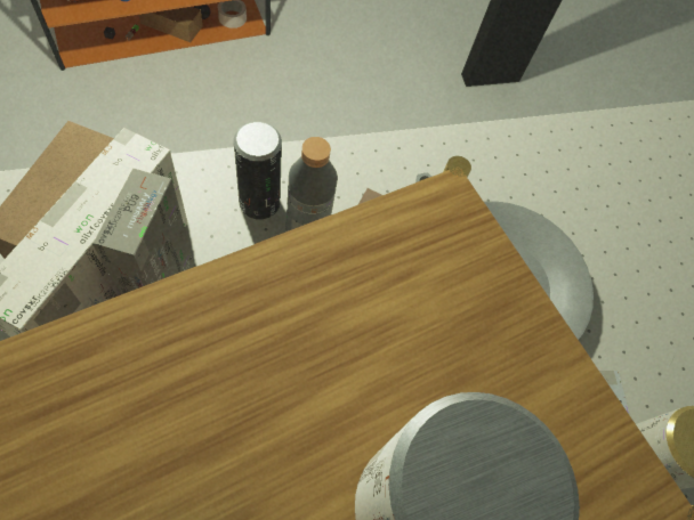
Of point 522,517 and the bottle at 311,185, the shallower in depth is point 522,517.
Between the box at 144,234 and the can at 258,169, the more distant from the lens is the can.
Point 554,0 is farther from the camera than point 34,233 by 1312 mm.
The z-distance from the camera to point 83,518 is 299 mm.
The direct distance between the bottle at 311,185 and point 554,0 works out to 1590 mm.
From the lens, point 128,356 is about 338 mm away.
